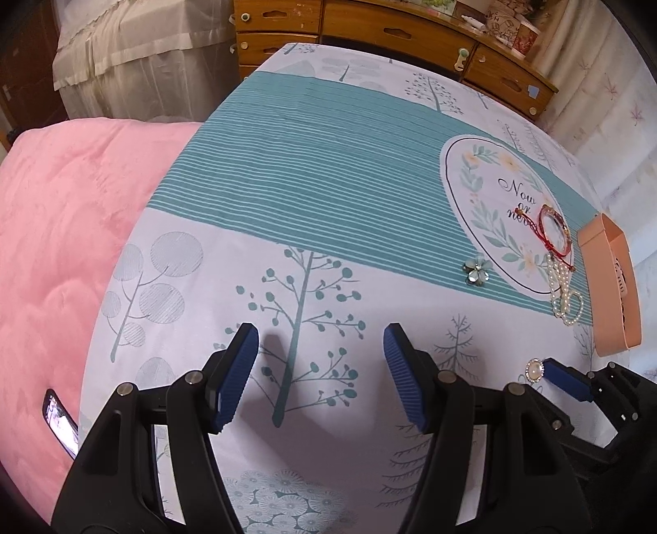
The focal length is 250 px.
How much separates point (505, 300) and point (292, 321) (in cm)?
16.0

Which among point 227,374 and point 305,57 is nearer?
point 227,374

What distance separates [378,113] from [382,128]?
0.093ft

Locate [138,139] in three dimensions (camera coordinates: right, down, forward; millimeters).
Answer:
(-373, -240, 371)

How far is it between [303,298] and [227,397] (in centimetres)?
8.1

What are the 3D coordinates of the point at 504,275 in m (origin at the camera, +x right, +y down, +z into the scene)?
(0.148, 0.014, 0.165)

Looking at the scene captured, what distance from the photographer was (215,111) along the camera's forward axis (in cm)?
21.7

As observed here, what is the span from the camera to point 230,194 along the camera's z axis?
0.573ft

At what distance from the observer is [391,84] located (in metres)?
0.27

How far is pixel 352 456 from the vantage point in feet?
0.36

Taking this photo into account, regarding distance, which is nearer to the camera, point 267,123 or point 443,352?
point 443,352

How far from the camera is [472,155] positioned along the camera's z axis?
22.2 cm

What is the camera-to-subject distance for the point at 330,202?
17.8 centimetres

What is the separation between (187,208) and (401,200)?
0.16m

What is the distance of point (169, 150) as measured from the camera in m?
0.36

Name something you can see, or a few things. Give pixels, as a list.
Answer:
- phone (60, 423)
- wooden dresser (410, 36)
- pink blanket (61, 231)

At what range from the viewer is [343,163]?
193 mm

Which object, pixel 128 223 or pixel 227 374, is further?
pixel 128 223
